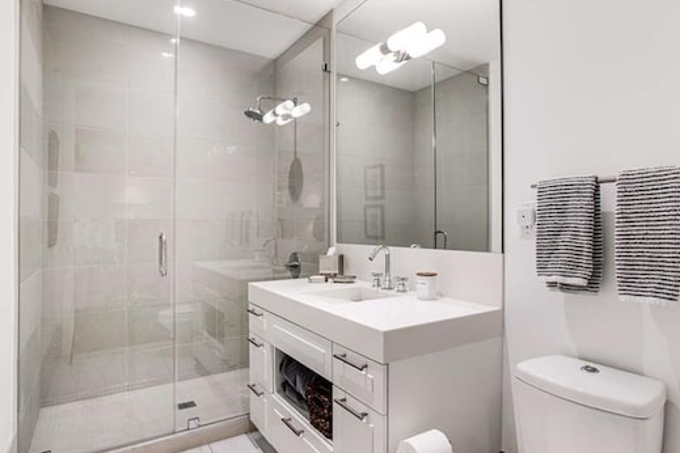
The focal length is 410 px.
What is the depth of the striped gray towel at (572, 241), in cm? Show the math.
Edge pixels: (568, 177), (570, 292)
True span ≈ 35.3 cm
Apparent span = √((570 - 568)² + (292 - 177)²) = 115 px
Depth = focal length · true span / apparent span = 410 · 35.3 / 115 = 125.9 cm
